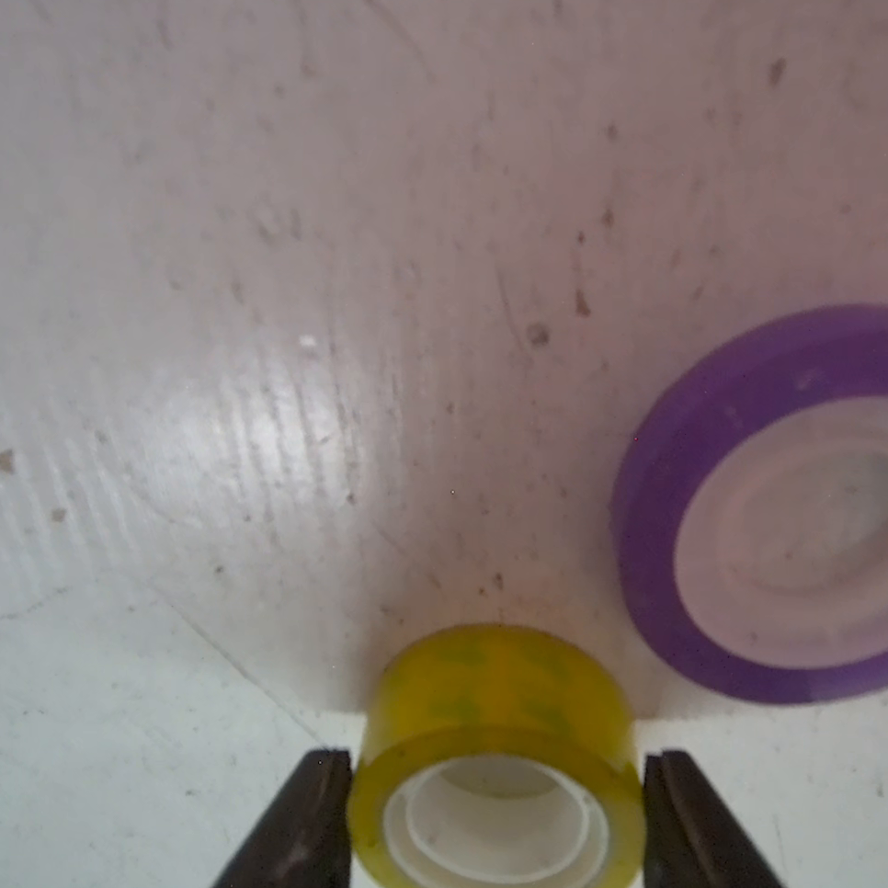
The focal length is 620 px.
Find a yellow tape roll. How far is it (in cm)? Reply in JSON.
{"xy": [438, 825], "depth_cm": 9.8}
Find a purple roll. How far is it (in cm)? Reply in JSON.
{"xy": [842, 488], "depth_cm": 8.4}
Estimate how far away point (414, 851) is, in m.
0.095
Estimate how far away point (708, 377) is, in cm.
7.4
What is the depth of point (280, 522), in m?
0.089
